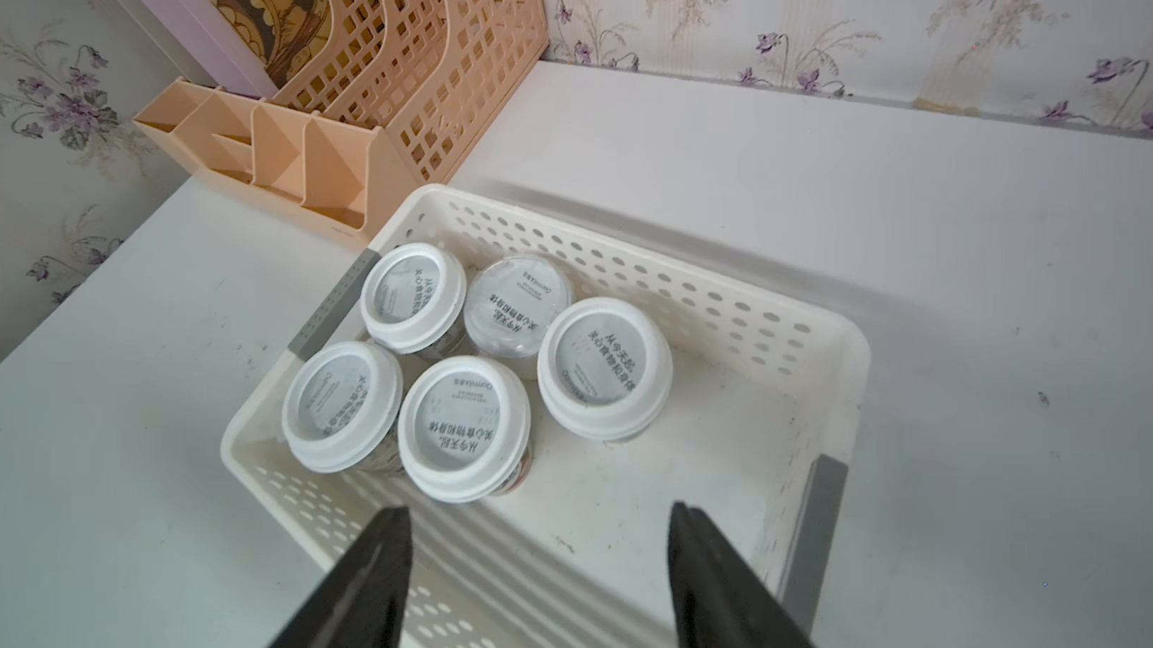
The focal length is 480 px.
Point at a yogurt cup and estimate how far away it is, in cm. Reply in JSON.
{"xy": [604, 365], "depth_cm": 25.5}
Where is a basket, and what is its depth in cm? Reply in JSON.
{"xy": [537, 598], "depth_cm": 26.7}
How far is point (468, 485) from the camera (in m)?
0.237
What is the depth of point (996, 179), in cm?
34.2
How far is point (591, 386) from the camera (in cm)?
25.0
